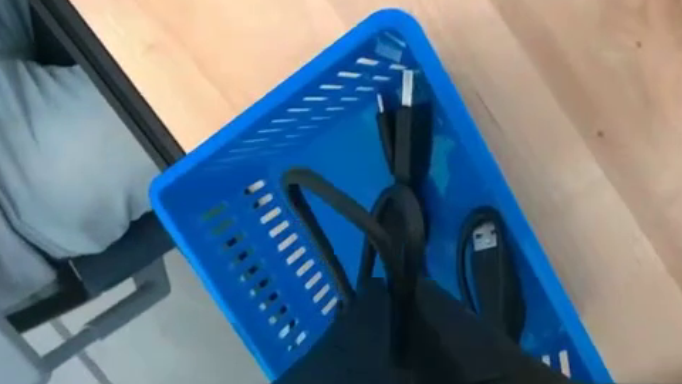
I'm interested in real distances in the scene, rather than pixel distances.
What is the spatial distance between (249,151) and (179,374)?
1533mm

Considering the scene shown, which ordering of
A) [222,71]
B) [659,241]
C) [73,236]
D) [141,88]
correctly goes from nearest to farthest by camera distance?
[659,241]
[222,71]
[141,88]
[73,236]

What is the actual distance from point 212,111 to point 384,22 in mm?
122

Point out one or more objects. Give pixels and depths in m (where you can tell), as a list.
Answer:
- blue basket (257, 229): 0.193 m
- black USB cable (398, 172)

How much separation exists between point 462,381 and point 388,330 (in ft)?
0.05

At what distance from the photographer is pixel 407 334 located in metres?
0.10

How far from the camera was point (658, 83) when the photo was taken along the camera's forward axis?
0.14m

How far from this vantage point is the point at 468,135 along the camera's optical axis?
0.12 metres

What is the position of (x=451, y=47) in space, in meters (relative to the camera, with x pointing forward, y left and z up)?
(0.167, -0.040, 0.051)

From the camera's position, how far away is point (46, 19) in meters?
0.23

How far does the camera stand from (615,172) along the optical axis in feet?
0.52

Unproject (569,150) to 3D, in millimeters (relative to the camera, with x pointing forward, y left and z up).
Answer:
(162, -81, 15)

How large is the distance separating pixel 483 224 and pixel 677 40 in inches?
3.23

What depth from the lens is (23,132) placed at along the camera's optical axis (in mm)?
553

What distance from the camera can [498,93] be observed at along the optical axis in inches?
6.50

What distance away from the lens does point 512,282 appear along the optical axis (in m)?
0.16

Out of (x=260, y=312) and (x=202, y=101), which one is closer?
(x=260, y=312)

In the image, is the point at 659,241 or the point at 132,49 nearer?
the point at 659,241
